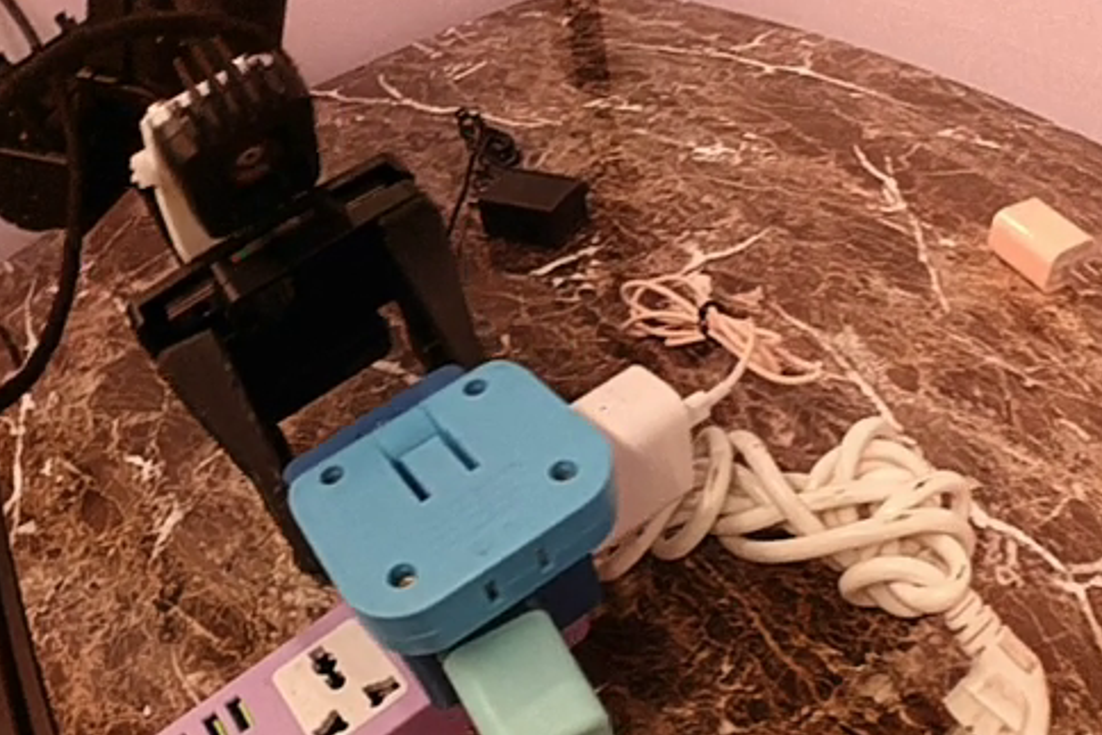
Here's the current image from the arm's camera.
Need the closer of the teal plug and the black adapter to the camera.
The teal plug.
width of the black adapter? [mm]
Roughly 59 millimetres.
